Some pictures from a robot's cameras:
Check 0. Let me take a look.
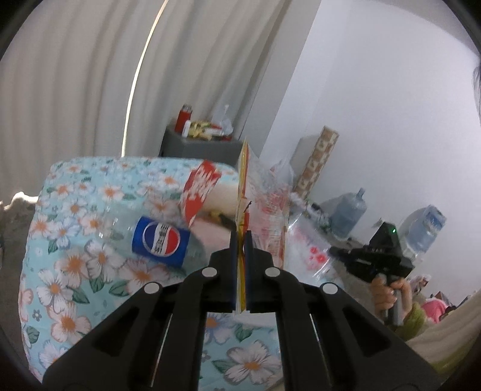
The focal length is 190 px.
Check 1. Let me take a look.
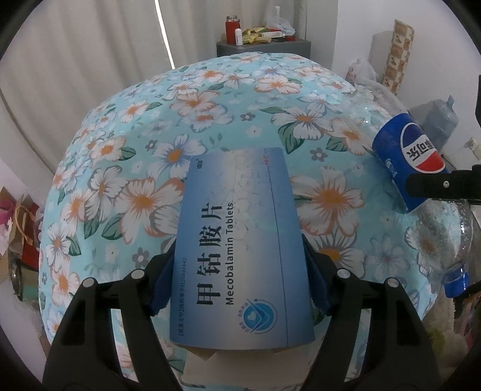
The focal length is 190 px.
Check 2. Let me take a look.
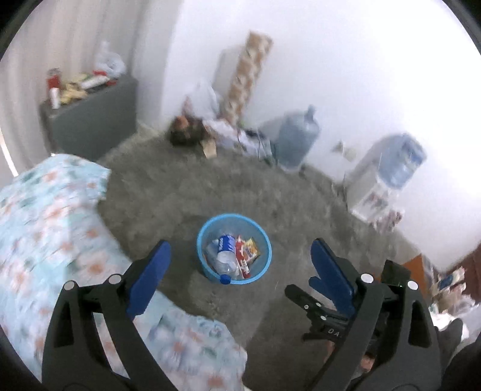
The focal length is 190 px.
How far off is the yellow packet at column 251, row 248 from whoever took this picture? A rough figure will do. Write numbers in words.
twenty-six inches

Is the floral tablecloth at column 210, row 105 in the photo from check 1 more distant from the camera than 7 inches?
yes

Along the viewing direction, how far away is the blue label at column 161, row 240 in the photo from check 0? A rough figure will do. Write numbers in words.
nine inches

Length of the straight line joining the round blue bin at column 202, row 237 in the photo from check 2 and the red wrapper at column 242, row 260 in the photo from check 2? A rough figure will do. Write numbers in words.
six inches

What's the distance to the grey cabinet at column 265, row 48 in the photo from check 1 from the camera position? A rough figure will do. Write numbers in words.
thirty-one inches

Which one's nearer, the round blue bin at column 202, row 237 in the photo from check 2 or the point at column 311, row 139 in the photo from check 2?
the round blue bin at column 202, row 237 in the photo from check 2

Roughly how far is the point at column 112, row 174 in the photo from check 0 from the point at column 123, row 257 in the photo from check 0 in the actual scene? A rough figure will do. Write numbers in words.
ten inches

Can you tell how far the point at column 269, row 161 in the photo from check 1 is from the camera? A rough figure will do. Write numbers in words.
five inches

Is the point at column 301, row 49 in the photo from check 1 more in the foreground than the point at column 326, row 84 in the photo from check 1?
no

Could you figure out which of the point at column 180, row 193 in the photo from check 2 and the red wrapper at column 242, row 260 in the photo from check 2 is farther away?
the point at column 180, row 193 in the photo from check 2

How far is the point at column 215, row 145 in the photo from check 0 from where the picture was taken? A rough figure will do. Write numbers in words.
forty-eight inches

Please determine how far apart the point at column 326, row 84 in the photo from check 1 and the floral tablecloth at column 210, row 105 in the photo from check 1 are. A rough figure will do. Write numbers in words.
nine inches

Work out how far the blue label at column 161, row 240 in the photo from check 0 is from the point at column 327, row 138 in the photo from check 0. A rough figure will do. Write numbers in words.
sixty-four inches

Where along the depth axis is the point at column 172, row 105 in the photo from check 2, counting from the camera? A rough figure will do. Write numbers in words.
forty-four inches

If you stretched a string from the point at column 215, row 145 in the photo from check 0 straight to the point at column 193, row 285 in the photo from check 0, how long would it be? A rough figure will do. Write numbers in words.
forty-eight inches

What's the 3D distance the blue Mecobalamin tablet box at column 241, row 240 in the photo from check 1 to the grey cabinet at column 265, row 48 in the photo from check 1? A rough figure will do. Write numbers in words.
forty-two inches

